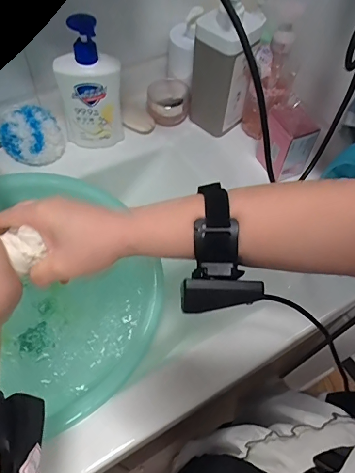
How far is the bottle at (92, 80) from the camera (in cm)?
54.1
